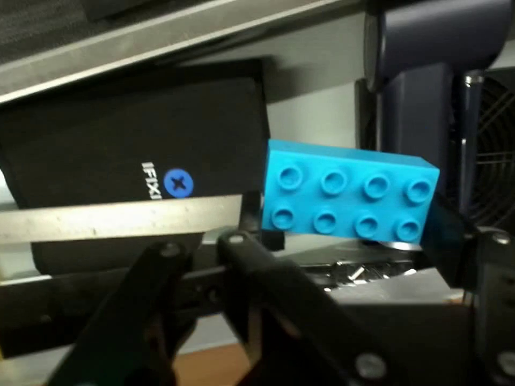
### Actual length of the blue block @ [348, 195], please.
approximately 6.5cm

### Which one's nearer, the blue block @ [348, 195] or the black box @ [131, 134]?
the blue block

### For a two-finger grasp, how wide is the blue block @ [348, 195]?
approximately 3.5cm

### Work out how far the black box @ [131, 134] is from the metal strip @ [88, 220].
approximately 7.8cm

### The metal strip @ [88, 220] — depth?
approximately 31.6cm

